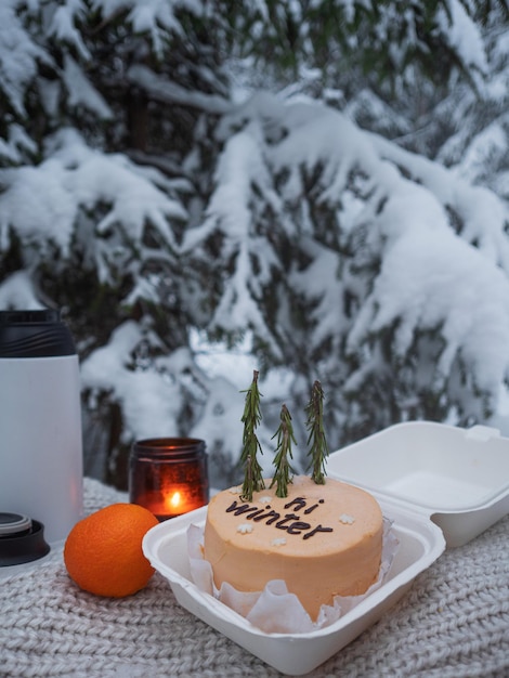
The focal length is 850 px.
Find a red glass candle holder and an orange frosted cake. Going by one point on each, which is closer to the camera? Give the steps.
Red glass candle holder: pixel (169, 476), depth ≈ 70.9 cm
Orange frosted cake: pixel (297, 540), depth ≈ 53.7 cm
Compare the depths: 53.7 < 70.9
Answer: orange frosted cake
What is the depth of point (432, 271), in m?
0.94
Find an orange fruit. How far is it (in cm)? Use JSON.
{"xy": [111, 550], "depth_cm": 59.7}
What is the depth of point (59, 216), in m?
0.95
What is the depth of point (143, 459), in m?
0.71
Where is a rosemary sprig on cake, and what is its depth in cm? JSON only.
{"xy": [251, 442], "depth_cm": 59.4}
